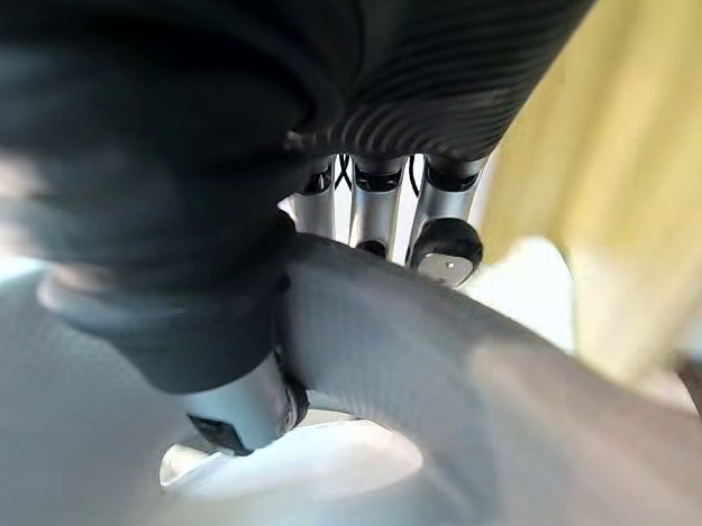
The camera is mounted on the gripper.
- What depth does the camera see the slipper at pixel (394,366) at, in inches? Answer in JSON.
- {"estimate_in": 2.9}
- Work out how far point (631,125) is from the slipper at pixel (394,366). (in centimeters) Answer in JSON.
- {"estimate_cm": 28.9}
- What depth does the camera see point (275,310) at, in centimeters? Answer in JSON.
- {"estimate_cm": 7.1}
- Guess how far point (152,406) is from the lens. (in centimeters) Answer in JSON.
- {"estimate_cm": 7.0}
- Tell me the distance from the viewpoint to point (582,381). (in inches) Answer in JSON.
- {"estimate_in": 2.8}
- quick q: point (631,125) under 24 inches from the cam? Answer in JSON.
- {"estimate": true}
